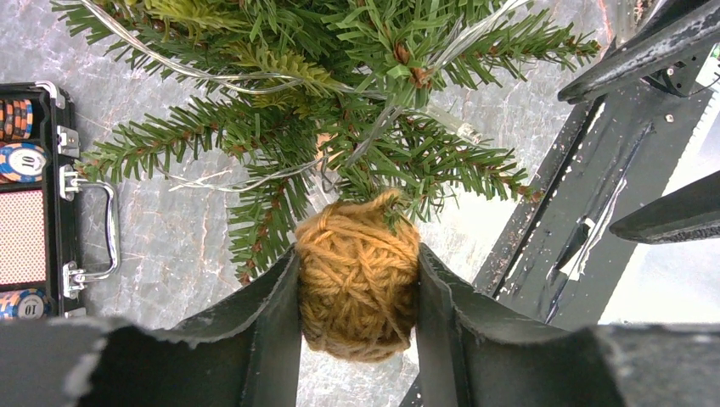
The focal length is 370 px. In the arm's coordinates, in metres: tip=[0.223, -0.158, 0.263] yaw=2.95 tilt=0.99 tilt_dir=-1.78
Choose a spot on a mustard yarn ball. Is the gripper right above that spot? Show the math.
Mustard yarn ball: pixel (357, 284)
Spot straight below the gripper: (361, 250)
Gap right in the picture: about -0.002 m
Gap up in the picture: about -0.011 m
Picture right, in the arm's axes = (cos(yaw), sin(yaw)) = (cos(2.95), sin(2.95)) = (-0.982, 0.190)
Picture up, in the arm's axes = (-sin(yaw), cos(yaw)) = (-0.190, -0.982)
Move = gap right * picture right + gap up * picture up = -0.002 * (-0.982, 0.190) + (-0.011) * (-0.190, -0.982) = (0.004, 0.010) m
New position = tip + move = (0.223, -0.158) + (0.004, 0.010) = (0.227, -0.148) m
Length of the move = sqrt(0.004^2 + 0.010^2) = 0.011 m
Lined up (within 0.02 m)? 0.011 < 0.02, so yes
